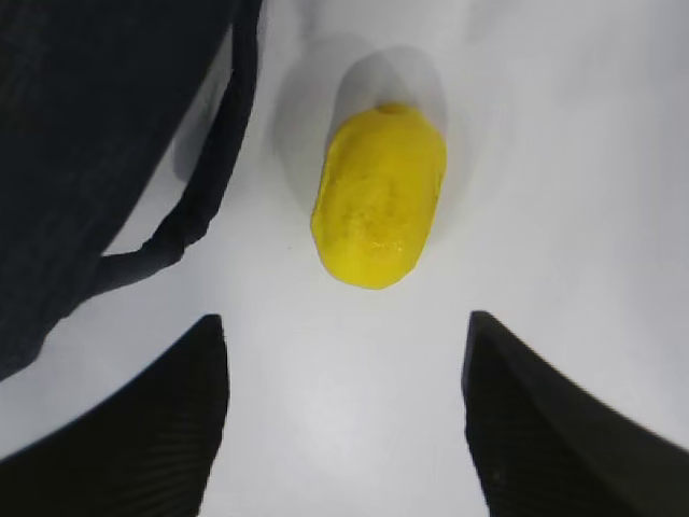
Question: Do you have the lemon in sight? Write 1 for yes and 0 for no.
Answer: 1

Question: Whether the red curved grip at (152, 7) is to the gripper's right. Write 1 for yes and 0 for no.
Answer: No red curved grip in this image.

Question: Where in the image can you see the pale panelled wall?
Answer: Not visible.

